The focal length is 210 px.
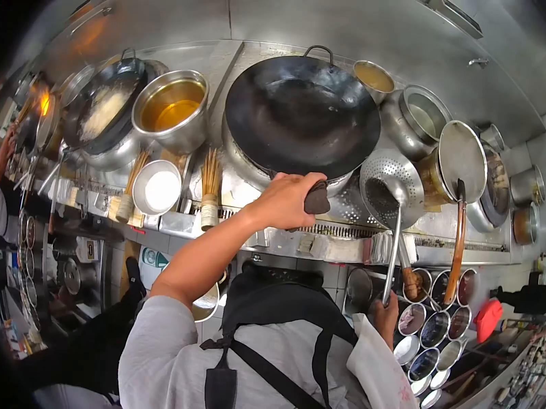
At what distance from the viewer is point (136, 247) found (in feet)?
4.531

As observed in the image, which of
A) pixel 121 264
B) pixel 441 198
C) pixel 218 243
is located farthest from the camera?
pixel 121 264

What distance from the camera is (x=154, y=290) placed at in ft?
1.003

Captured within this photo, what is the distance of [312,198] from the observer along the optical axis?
37.1 cm

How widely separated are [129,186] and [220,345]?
0.646 m

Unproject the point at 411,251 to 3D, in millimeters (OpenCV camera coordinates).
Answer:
(430, 148, 540)

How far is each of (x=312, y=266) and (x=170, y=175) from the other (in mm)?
1110

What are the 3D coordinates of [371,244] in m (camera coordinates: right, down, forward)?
(0.295, 0.122, 0.579)

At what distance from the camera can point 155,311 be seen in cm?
24.1

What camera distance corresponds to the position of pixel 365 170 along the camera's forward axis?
24.92 inches

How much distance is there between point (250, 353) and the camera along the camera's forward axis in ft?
0.660

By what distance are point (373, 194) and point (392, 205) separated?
3.89 inches

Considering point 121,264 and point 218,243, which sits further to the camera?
point 121,264

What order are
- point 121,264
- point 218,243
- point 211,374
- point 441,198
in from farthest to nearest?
point 121,264, point 441,198, point 218,243, point 211,374

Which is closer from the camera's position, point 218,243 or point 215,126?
point 218,243

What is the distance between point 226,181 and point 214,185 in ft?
0.256

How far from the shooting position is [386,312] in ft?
1.438

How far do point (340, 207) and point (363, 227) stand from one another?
0.112 m

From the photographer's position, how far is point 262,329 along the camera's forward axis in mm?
253

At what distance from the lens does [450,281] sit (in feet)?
1.379

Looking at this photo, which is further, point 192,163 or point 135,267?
point 135,267

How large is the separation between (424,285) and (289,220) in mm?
602

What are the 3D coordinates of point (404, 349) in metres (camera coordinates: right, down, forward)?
(0.463, 0.536, 0.517)
